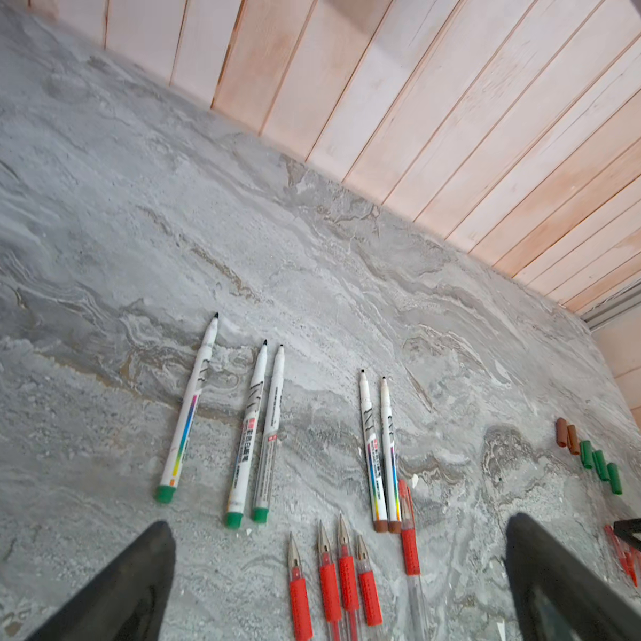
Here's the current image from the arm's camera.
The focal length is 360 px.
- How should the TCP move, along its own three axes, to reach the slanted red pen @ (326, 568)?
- Left: 0.9 cm, down: 15.4 cm, forward: 8.4 cm
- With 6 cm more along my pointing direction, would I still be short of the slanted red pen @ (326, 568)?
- Yes
